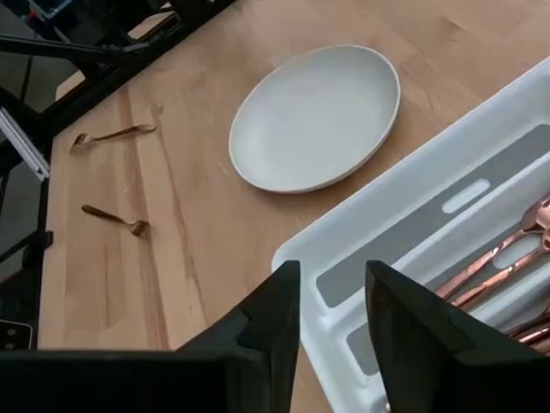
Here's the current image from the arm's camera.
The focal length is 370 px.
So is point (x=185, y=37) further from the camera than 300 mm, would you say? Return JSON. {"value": true}
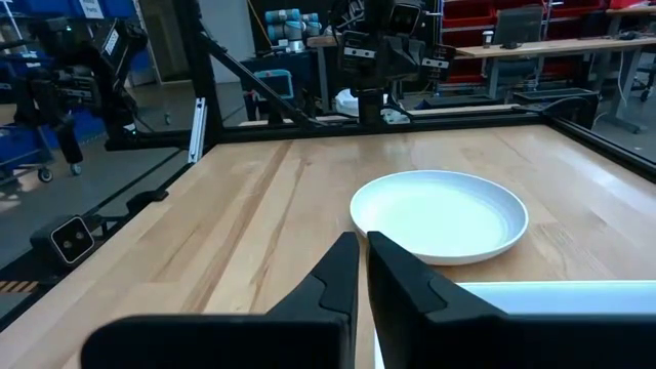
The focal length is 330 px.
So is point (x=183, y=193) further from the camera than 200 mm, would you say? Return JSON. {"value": true}
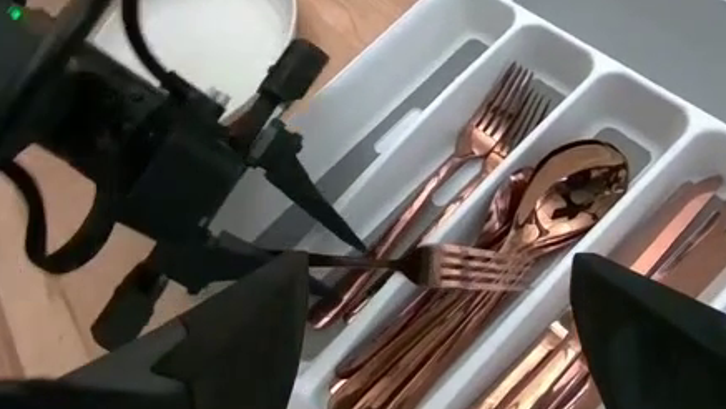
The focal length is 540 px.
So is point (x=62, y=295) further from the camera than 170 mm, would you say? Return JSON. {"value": true}
